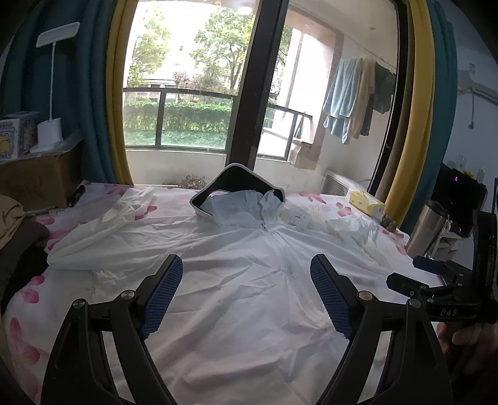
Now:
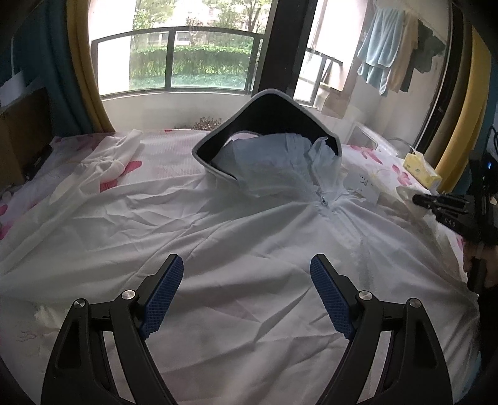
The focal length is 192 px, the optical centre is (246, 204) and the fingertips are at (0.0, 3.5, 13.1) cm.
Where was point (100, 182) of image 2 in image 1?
[135, 215]
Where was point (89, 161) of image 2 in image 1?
[123, 202]
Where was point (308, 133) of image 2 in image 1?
[261, 189]
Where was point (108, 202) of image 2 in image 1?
[140, 226]
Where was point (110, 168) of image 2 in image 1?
[140, 208]
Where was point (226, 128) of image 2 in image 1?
[208, 188]
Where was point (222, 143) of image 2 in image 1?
[205, 197]
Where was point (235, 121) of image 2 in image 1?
[214, 184]
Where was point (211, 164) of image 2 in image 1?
[200, 208]
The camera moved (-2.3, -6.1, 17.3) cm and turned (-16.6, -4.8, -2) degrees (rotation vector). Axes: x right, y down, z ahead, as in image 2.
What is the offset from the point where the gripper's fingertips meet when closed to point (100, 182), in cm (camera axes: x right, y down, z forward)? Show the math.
Same point in image 1: (135, 215)
Lens distortion: too large to triangulate
Depth by eye: about 18.6 cm
Right of the camera: about -18.0 cm
Down from the camera: about -2.6 cm
From the fingertips = (right, down, depth) - fingertips = (-18.0, -2.6, 18.6) - (0.0, 3.5, 13.1) = (-18.0, -6.1, 5.5) cm
Between the fingers? no
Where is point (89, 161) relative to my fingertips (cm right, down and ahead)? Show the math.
Same point in image 1: (123, 202)
Lens distortion: too large to triangulate
Depth by eye: about 20.6 cm
Right of the camera: about -22.9 cm
Down from the camera: about -6.2 cm
From the fingertips = (right, down, depth) - fingertips = (-22.9, -6.2, 20.6) - (0.0, 3.5, 13.1) = (-22.9, -9.7, 7.5) cm
Between the fingers? no
